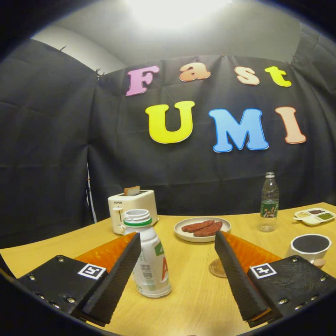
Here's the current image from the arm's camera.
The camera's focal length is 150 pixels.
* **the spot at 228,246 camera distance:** 102 mm
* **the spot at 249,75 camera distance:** 711 mm
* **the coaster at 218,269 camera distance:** 237 mm
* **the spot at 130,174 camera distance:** 896 mm
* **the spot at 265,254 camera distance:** 79 mm
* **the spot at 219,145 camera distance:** 764 mm
